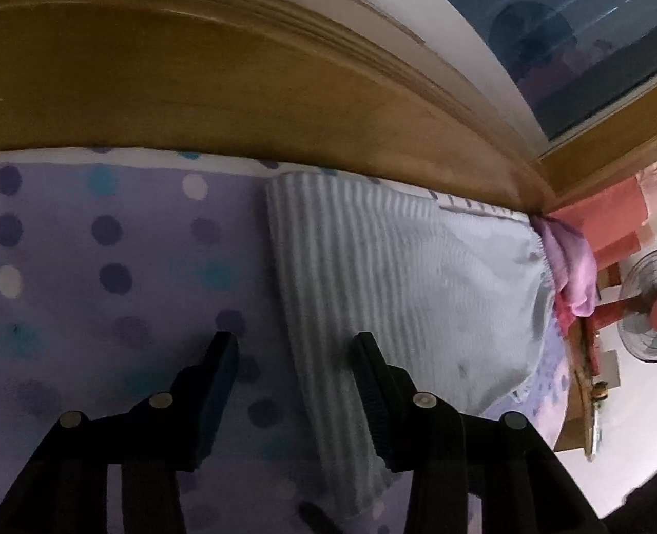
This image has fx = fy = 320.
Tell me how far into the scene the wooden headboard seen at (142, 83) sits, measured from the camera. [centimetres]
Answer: Roughly 8.1 centimetres from the viewpoint.
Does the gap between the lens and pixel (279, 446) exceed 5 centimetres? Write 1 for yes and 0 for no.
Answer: 1
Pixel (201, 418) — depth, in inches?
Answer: Its depth is about 2.8 inches.
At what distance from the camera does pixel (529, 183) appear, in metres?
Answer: Somewhere near 0.360 metres.
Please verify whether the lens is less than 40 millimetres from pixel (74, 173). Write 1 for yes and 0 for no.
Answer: 0
